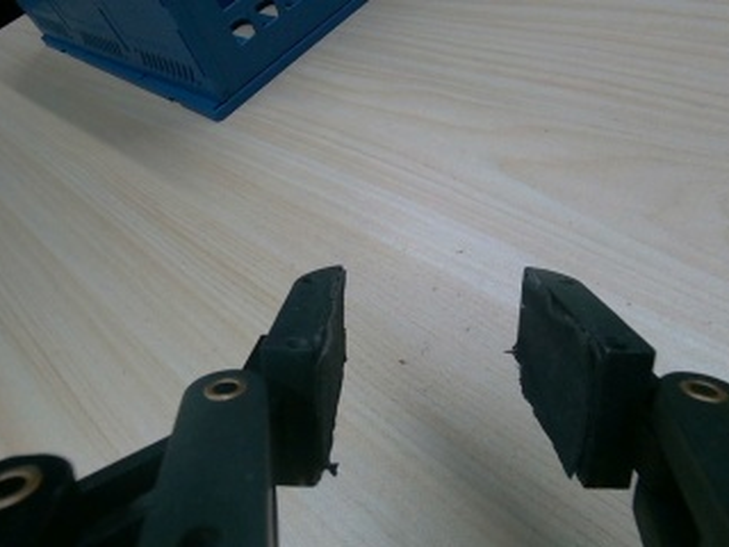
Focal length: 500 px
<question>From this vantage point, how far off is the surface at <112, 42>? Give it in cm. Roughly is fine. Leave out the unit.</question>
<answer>31</answer>
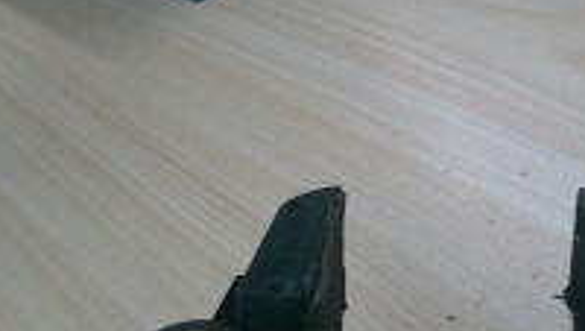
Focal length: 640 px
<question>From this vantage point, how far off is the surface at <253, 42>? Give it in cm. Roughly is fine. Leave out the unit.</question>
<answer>24</answer>
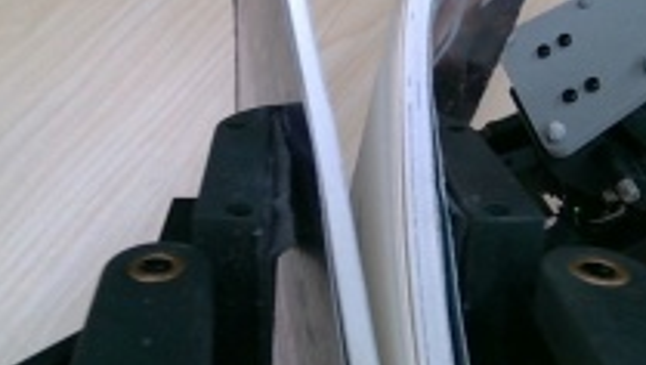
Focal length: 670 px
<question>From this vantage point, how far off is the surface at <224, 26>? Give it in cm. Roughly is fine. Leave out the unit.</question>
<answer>42</answer>
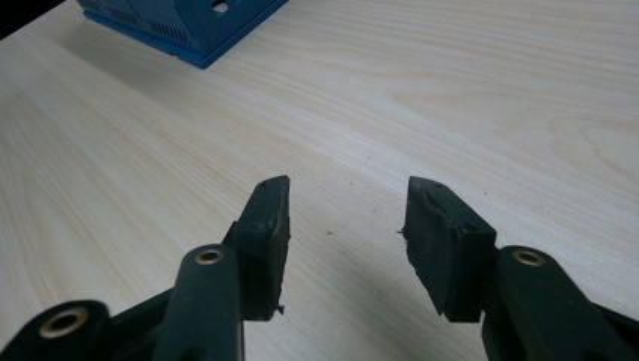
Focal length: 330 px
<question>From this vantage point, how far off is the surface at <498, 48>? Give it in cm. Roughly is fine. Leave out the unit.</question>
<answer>19</answer>
